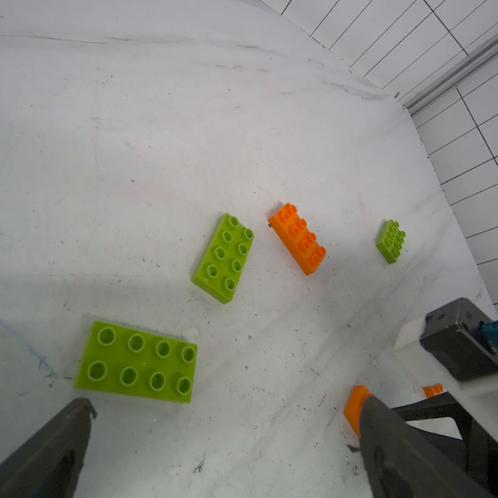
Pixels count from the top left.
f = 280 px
In the OpenGL convention, where the camera looks down the negative z axis, which object has the more negative z value, the lime-green studded plastic brick near 140,364 or the lime-green studded blade brick near 392,237? Answer: The lime-green studded blade brick
If a ripple spread out evenly in all directions from the camera, which object would it pass first, the lime-green studded plastic brick near 140,364 or the orange brick near 289,225? Answer: The lime-green studded plastic brick
Would a rightward swipe starting at the orange brick near 289,225, as seen by the camera, head toward the lime-green studded plastic brick near 140,364? Answer: No
After rotating the image 360 degrees, does the lime-green studded blade brick near 392,237 appear to the left of the orange brick near 289,225? Answer: No
Would it be wrong to deny that the lime-green studded blade brick near 392,237 is to the left of the lime-green studded plastic brick near 140,364, from the camera's perspective? Answer: No
